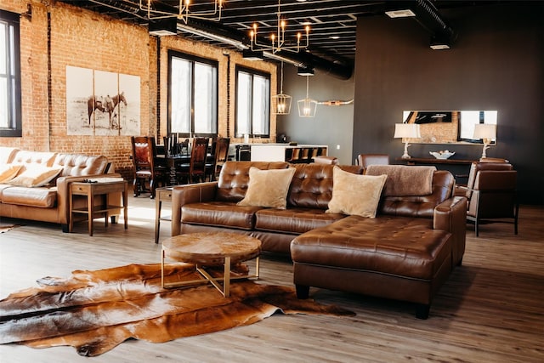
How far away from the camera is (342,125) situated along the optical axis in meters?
15.8

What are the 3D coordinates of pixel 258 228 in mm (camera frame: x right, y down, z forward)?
(-125, 443, 4812)

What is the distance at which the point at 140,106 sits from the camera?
37.1ft

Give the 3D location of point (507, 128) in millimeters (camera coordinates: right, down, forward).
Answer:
(4343, -974, 9391)

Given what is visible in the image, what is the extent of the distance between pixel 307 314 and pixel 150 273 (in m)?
1.50

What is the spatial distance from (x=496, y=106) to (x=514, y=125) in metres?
0.47

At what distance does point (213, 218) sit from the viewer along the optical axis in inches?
197

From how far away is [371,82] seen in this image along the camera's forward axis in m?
10.3

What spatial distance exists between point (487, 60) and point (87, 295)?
8465 millimetres

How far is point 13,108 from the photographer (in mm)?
8570

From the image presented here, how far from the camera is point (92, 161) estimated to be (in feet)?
21.6

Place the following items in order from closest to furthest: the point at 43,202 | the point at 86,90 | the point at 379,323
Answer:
the point at 379,323 → the point at 43,202 → the point at 86,90

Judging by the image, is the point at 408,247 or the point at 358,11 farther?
the point at 358,11

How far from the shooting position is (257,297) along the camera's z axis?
3668 millimetres

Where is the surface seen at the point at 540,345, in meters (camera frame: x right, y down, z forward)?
(1.57, 0.96, 2.97)

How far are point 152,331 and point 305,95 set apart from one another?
13943 millimetres

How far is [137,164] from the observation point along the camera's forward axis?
9.57 m

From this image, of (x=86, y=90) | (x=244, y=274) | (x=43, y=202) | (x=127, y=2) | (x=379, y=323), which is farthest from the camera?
(x=86, y=90)

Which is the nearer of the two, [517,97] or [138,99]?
[517,97]

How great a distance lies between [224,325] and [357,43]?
8321mm

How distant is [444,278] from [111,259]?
9.68 feet

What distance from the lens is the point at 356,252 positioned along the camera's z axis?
137 inches

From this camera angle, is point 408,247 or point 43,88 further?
point 43,88
